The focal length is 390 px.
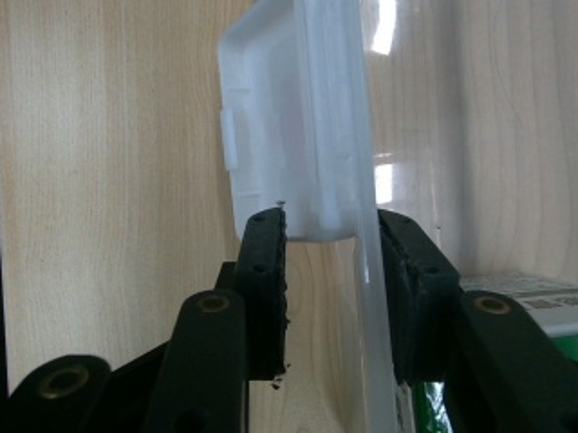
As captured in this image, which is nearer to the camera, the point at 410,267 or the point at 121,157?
the point at 410,267

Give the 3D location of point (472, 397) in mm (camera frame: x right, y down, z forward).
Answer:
(29, 29, 62)

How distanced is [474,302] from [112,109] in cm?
17.0

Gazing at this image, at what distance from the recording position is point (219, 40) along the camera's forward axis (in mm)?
177

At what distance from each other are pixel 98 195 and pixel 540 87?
0.690 feet

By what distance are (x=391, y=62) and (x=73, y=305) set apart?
0.18 m

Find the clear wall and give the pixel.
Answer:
(369, 298)

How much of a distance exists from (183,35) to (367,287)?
0.498 ft

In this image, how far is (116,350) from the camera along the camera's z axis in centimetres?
18.0

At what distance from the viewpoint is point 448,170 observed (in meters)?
0.18

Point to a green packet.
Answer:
(562, 332)

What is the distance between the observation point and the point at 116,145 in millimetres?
179

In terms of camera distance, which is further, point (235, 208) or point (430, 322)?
point (235, 208)

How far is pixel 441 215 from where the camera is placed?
0.591 feet

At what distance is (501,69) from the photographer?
0.590ft

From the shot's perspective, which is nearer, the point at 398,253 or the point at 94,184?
the point at 398,253

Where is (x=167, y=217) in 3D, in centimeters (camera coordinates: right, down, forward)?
(-5.5, 0.0, 18.0)

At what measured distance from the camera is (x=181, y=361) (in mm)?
57

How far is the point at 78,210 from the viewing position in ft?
0.59
